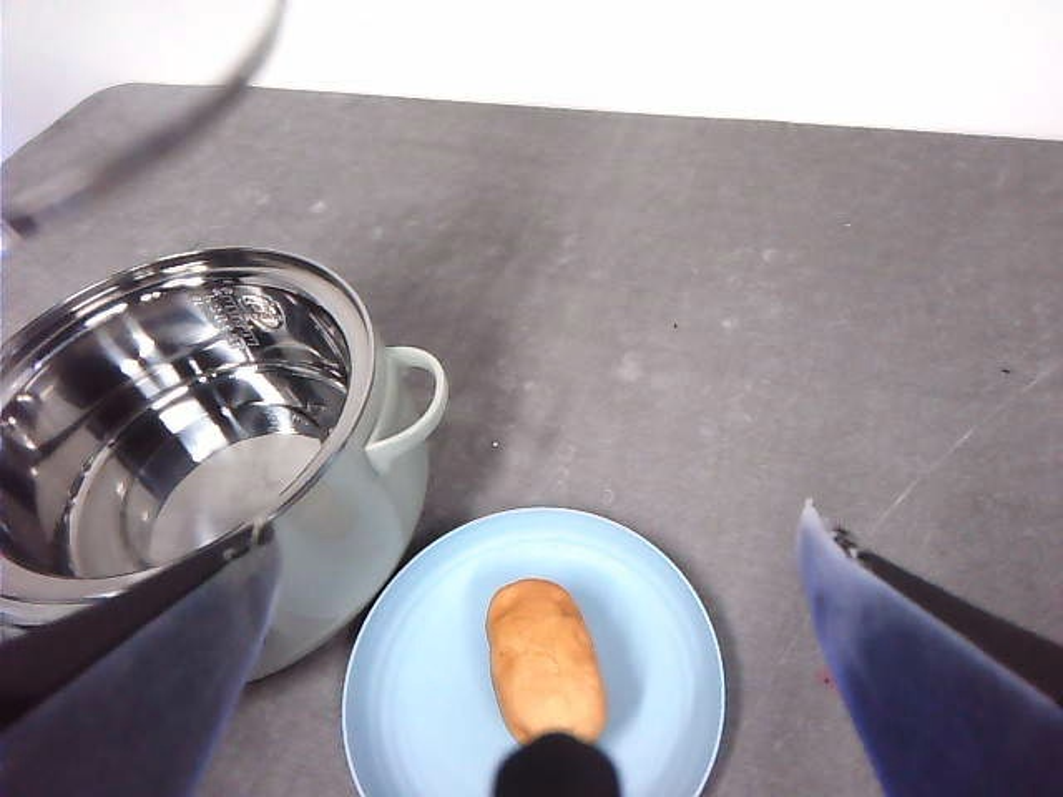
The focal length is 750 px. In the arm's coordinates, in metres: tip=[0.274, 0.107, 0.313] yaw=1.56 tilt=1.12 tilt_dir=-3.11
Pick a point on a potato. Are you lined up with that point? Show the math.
Potato: at (545, 660)
Going straight down, the gripper lands: below the image
Gap right in the image ~ -0.018 m
Gap up in the image ~ 0.084 m
Image right, in the arm's axes = (cos(yaw), sin(yaw)) = (cos(1.56), sin(1.56)) = (0.011, 1.000)
Image up, in the arm's axes = (-sin(yaw), cos(yaw)) = (-1.000, 0.011)
Move = gap right * image right + gap up * image up = -0.018 * (0.011, 1.000) + 0.084 * (-1.000, 0.011) = (-0.084, -0.017) m
Goal = tip + move = (0.274, 0.107) + (-0.084, -0.017) = (0.190, 0.090) m
Length of the move = sqrt((-0.084)**2 + (-0.017)**2) = 0.086 m
Lined up (within 0.02 m)? 0.086 >= 0.02, so no
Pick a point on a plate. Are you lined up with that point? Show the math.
Plate: at (663, 613)
Going straight down, the gripper lands: below the image
Gap right in the image ~ 0.046 m
Gap up in the image ~ 0.128 m
Image right, in the arm's axes = (cos(yaw), sin(yaw)) = (cos(1.56), sin(1.56)) = (0.011, 1.000)
Image up, in the arm's axes = (-sin(yaw), cos(yaw)) = (-1.000, 0.011)
Move = gap right * image right + gap up * image up = 0.046 * (0.011, 1.000) + 0.128 * (-1.000, 0.011) = (-0.127, 0.047) m
Goal = tip + move = (0.274, 0.107) + (-0.127, 0.047) = (0.147, 0.154) m
Length of the move = sqrt((-0.127)**2 + 0.047**2) = 0.135 m
Lined up (within 0.02 m)? 0.135 >= 0.02, so no
